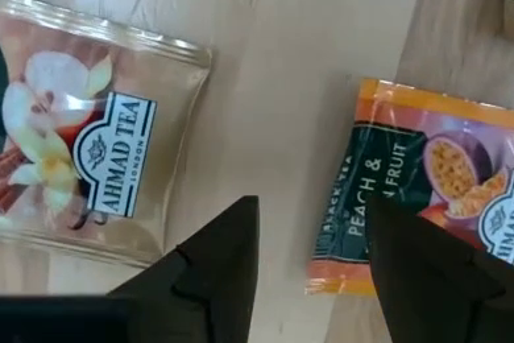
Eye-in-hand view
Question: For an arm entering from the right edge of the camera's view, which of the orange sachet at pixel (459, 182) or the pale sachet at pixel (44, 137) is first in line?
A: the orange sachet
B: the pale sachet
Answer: A

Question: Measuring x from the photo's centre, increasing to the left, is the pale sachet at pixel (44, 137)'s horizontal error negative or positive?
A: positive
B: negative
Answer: A

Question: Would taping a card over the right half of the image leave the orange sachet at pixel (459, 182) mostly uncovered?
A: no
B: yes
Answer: A

